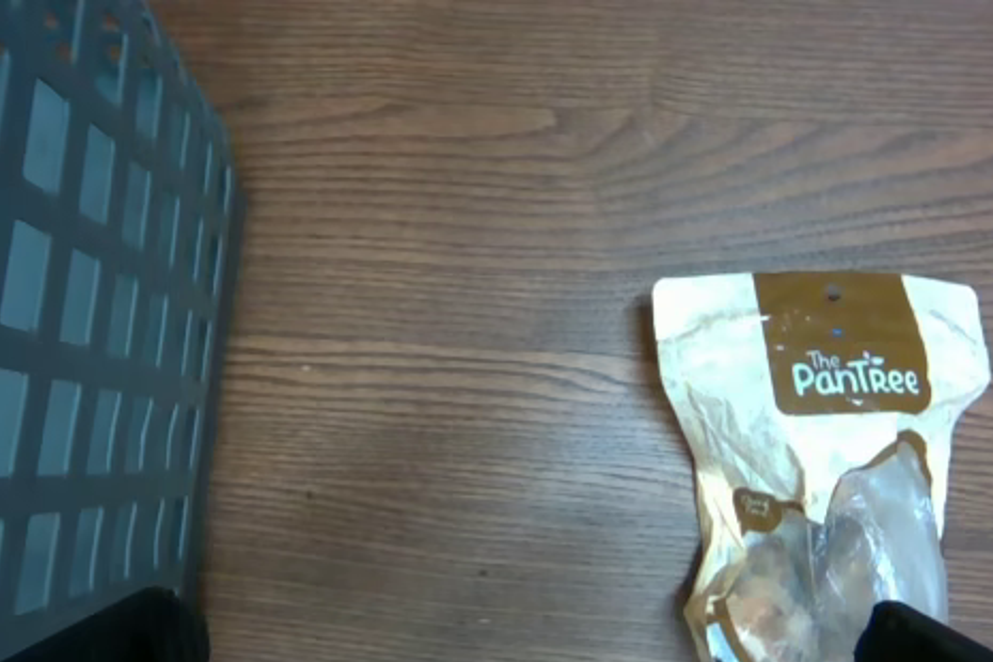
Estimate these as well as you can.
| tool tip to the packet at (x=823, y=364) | 234 millimeters. |
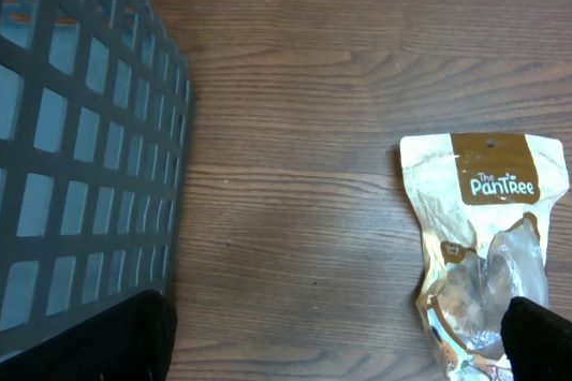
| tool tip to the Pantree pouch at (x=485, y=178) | 227 millimeters. |
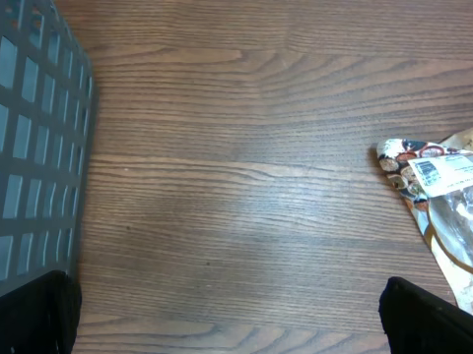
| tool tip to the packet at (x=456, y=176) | 328 millimeters. |
